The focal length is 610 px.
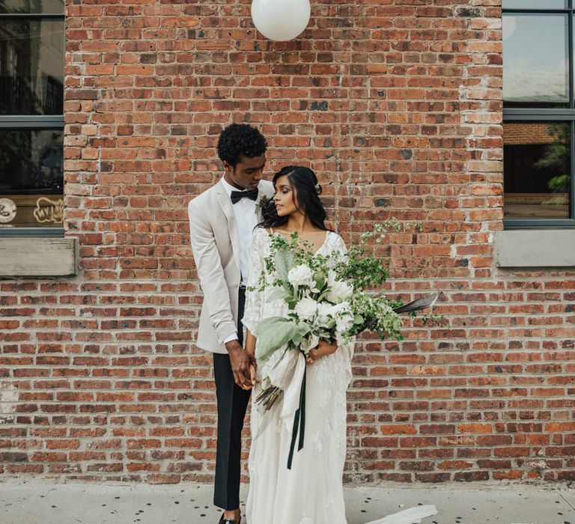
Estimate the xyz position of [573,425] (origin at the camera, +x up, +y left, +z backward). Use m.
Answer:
(-1.12, -1.96, -4.19)

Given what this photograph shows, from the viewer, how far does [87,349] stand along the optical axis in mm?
4129

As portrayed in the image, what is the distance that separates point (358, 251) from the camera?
326 centimetres

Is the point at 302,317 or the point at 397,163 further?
the point at 397,163

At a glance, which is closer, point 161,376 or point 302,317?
point 302,317

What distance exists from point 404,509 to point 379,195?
2.02 meters

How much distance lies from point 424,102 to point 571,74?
3.95 feet

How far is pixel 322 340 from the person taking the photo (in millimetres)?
2883

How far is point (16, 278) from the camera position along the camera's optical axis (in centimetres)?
412

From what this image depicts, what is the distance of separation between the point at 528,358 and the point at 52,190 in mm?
3528

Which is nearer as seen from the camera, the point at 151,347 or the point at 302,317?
the point at 302,317

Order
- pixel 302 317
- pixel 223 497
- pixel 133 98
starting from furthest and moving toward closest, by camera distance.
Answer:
pixel 133 98 → pixel 223 497 → pixel 302 317

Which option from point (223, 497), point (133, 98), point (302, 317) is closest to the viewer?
point (302, 317)

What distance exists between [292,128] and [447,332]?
1.74 m

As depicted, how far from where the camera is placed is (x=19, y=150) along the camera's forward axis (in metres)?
4.37

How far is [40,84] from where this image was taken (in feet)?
14.4

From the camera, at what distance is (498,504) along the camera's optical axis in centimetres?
390

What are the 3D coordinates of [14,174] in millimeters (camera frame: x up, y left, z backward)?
(631, 1959, -4379)

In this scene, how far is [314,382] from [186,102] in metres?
2.17

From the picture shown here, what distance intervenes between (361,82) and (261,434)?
2.41m

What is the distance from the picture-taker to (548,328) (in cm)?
417

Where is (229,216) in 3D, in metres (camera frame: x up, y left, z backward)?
(0.25, 0.32, -3.39)

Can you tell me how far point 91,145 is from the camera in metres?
4.11
